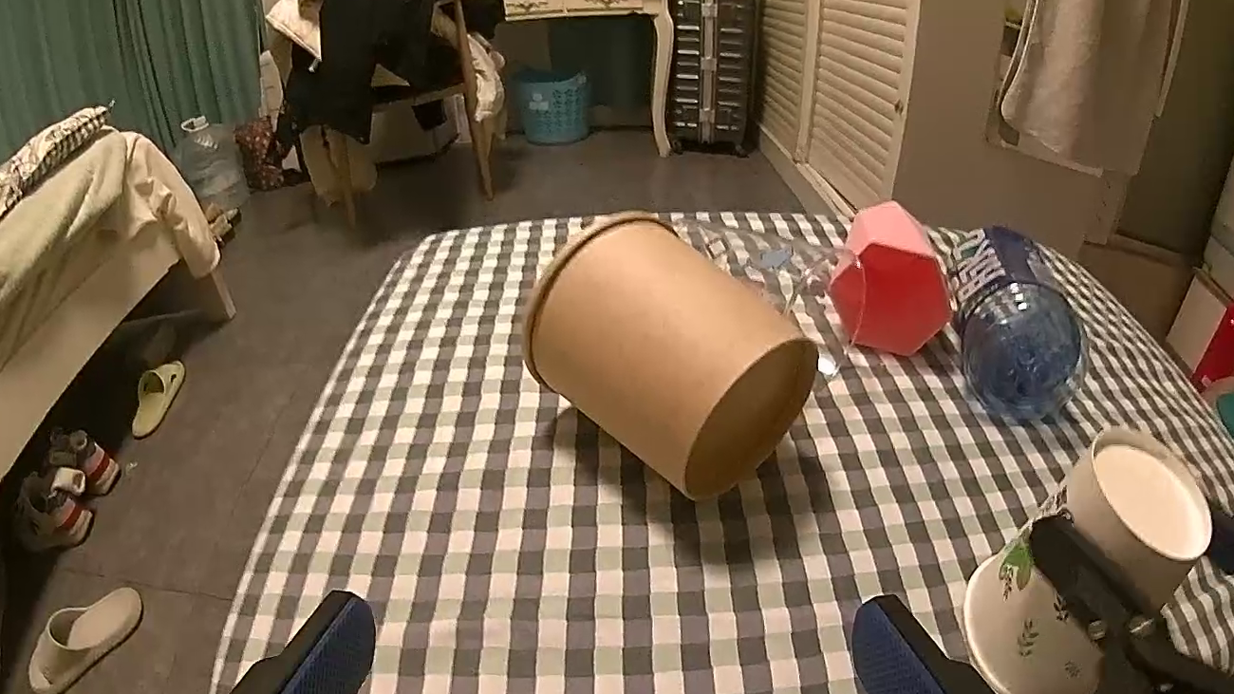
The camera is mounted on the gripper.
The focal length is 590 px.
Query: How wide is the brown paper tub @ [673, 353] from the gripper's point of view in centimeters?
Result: 8
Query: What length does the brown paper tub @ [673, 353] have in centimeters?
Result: 11
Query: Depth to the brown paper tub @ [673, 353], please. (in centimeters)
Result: 19
